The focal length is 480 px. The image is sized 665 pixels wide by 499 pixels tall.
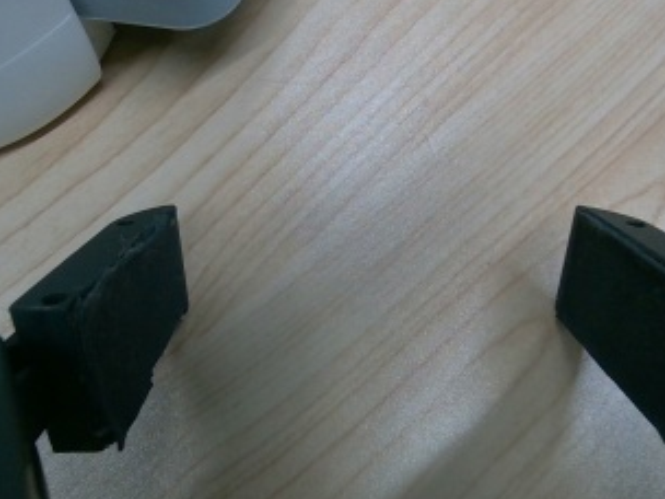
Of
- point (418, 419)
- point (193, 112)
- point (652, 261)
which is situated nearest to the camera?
point (652, 261)

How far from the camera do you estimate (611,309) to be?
0.08 metres

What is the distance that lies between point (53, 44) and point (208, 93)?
36 millimetres

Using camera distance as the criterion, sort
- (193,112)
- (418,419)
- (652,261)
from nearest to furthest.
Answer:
(652,261), (418,419), (193,112)

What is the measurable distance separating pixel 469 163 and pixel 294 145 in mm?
43

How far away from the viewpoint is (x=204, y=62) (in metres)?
0.13

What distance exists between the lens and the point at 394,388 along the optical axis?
0.10m

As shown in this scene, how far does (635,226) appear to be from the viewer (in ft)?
0.27

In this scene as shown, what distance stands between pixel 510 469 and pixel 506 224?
0.05m

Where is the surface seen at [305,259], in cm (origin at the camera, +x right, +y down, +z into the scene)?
(-0.6, 0.2, 10.6)

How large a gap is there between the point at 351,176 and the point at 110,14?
0.211 feet

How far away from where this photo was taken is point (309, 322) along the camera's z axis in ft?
0.33

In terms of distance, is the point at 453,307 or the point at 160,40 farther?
the point at 160,40

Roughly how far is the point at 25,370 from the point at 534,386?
89 millimetres

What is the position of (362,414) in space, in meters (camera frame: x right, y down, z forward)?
(0.006, 0.033, 0.093)

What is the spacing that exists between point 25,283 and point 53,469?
0.04m

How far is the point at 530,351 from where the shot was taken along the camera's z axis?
0.10 metres

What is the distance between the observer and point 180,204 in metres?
0.11

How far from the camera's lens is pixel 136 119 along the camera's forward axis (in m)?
0.12

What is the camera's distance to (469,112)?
122mm

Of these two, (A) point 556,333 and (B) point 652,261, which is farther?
(A) point 556,333

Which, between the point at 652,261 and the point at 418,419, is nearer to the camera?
the point at 652,261

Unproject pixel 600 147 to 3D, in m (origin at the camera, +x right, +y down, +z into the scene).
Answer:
(0.068, -0.026, 0.118)
